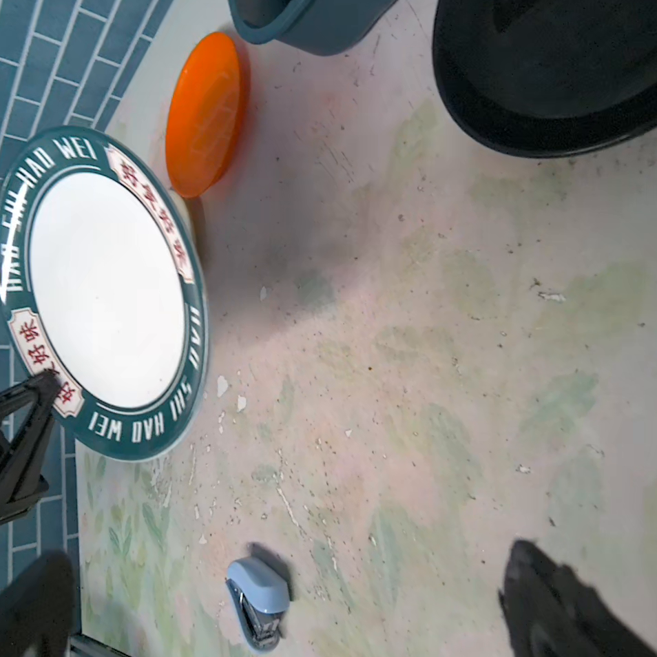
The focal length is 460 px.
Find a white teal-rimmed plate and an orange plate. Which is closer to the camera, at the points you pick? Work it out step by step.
White teal-rimmed plate: pixel (97, 268), depth ≈ 26.8 cm
Orange plate: pixel (207, 107), depth ≈ 48.3 cm
Compare the depths: 26.8 < 48.3
Closer to the camera: white teal-rimmed plate
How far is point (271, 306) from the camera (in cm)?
38.8
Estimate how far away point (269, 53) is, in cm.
41.2
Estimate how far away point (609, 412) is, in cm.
20.0
